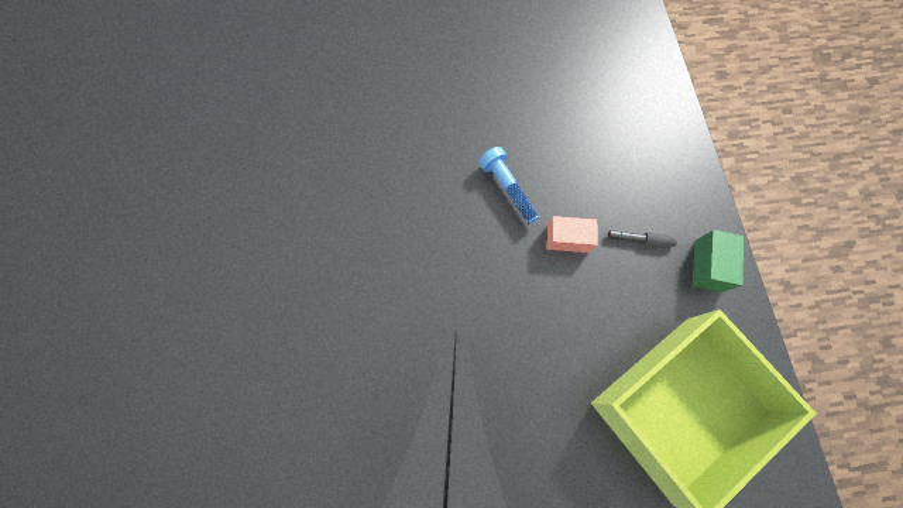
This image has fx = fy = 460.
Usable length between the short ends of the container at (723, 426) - 97 millimetres
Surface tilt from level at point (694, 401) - 0°
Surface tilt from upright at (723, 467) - 0°
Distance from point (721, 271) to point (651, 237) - 56 millimetres
